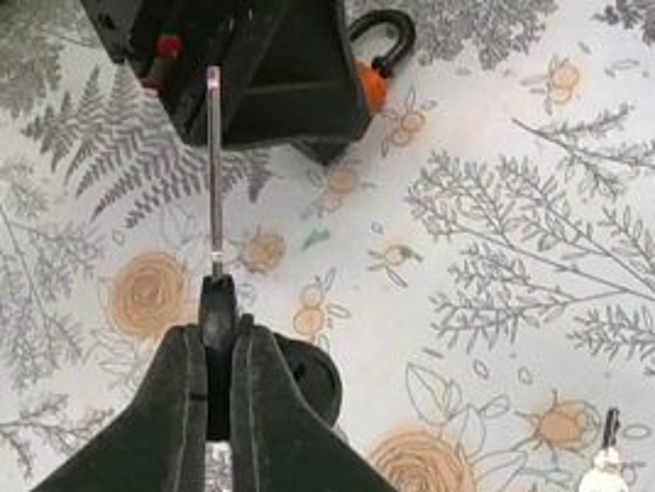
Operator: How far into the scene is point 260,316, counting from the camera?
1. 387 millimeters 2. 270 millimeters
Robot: 1
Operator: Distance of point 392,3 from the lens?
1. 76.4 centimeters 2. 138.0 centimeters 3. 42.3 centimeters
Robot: 3
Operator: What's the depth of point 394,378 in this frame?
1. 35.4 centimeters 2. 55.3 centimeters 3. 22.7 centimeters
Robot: 1
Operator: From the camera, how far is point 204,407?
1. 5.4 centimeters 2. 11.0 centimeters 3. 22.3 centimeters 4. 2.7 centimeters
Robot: 2
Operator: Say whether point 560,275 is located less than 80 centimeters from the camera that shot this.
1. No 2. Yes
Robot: 2
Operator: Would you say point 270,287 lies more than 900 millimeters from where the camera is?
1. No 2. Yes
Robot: 1
